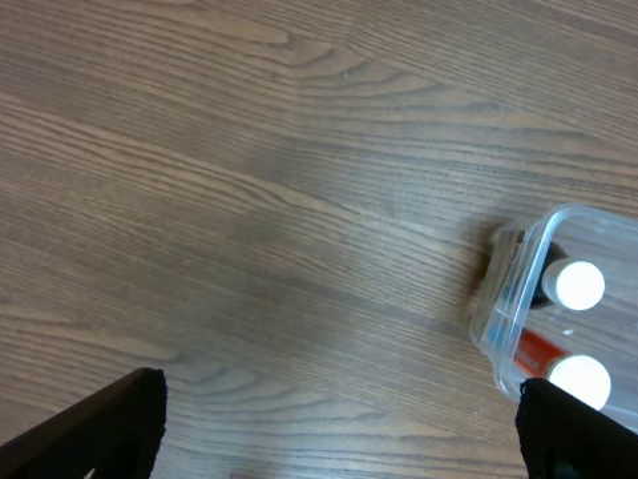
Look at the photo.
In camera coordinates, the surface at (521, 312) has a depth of 270mm.
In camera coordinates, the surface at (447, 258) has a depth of 366mm.
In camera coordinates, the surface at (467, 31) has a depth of 358mm.
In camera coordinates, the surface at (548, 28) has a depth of 357mm.
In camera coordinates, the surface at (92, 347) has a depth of 374mm.
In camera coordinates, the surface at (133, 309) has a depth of 372mm.
